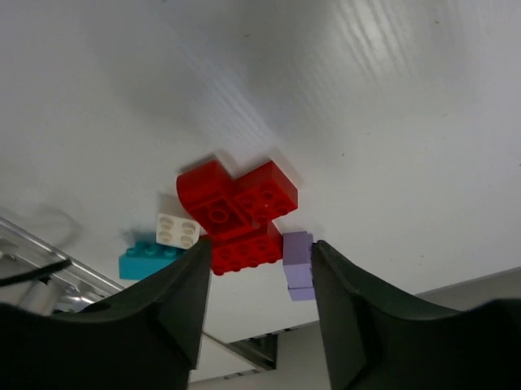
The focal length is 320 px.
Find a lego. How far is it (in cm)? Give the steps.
Location: (266, 194)
Opposite edges: (241, 207), (289, 181)
Apparent size = √((289 - 241)² + (207 - 181)²) = 55 px
Actual size ≈ 3.6 cm
Distance from the camera = focal length × actual size / apparent size = 320 × 3.6 / 55 = 20.9 cm
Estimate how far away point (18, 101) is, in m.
0.189
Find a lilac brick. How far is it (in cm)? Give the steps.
Location: (297, 243)
Opposite edges: (297, 231), (297, 288)
Apparent size = 288 - 231 = 57 px
Actual size ≈ 4.4 cm
Distance from the camera = focal length × actual size / apparent size = 320 × 4.4 / 57 = 24.7 cm
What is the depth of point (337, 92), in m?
0.173
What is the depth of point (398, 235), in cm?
24.9
